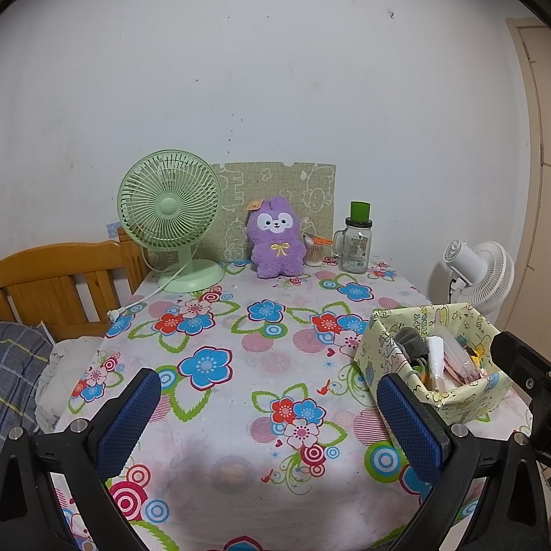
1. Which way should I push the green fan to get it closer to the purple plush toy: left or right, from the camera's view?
right
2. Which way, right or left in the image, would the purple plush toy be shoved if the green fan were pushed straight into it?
right
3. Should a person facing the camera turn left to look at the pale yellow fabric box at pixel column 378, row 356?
yes
